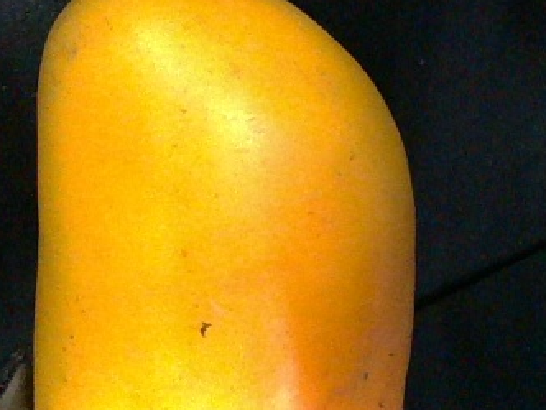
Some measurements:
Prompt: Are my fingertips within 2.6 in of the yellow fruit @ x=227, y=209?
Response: Yes.

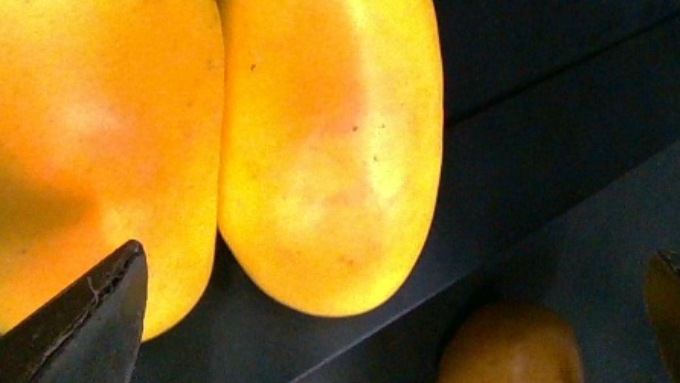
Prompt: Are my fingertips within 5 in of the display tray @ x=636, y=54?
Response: No.

